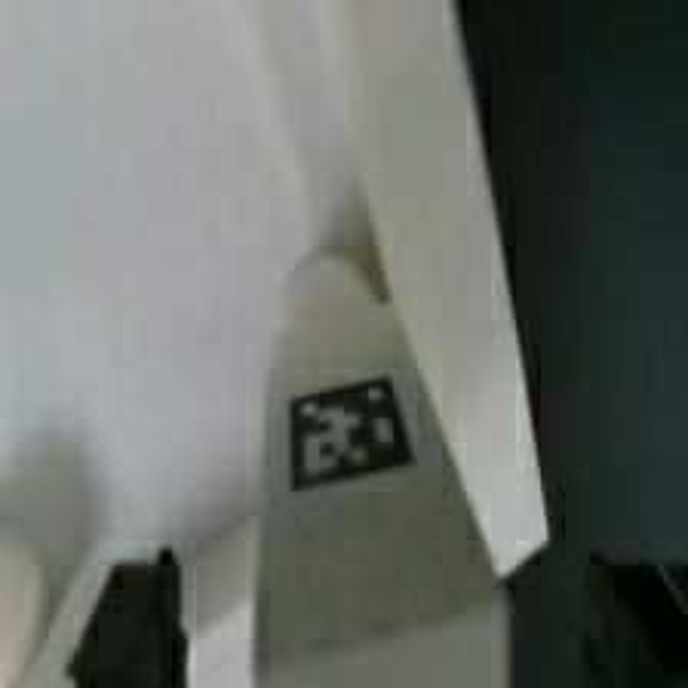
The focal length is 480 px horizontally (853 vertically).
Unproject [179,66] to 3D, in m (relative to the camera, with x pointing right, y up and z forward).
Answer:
(-0.044, 0.040, 0.128)

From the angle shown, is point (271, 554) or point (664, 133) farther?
point (664, 133)

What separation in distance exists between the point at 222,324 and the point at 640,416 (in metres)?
0.140

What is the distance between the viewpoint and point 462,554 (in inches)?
2.78

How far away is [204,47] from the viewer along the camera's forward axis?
5.03 inches

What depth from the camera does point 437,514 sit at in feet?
0.250

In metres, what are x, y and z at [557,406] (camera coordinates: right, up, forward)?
(0.069, -0.013, 0.162)

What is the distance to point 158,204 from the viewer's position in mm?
134

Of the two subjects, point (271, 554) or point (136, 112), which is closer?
point (271, 554)

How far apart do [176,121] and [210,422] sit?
0.165ft

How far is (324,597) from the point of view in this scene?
7.0 centimetres

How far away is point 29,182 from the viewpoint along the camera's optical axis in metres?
0.130

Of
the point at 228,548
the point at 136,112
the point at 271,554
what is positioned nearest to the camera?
the point at 271,554

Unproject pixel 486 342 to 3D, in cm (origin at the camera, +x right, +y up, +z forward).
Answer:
(3.5, -0.1, 12.4)

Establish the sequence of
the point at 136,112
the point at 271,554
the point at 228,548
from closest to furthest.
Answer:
the point at 271,554, the point at 136,112, the point at 228,548

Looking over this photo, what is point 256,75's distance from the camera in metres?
0.130

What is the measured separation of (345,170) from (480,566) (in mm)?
84

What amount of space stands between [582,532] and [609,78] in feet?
0.286

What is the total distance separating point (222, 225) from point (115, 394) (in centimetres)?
4.3

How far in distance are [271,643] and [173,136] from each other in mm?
91

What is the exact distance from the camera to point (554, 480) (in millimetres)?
167

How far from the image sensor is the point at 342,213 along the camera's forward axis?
13.9cm
